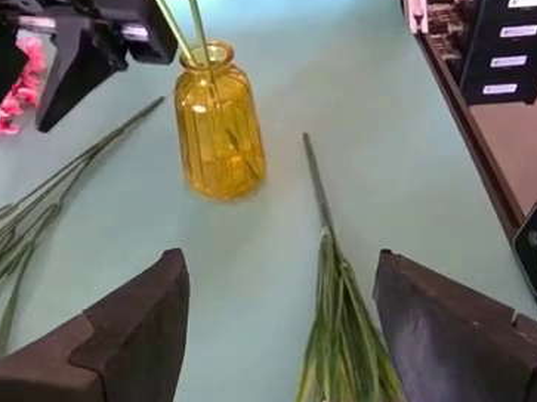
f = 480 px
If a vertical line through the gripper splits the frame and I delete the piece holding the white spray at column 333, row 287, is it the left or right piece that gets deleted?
right
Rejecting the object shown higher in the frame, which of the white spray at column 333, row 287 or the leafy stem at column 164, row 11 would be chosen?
the white spray
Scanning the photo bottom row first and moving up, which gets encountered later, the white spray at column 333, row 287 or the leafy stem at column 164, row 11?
the leafy stem
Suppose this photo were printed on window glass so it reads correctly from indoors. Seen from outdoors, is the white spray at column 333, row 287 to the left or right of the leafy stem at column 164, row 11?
left
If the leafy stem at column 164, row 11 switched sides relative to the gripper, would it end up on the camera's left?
no
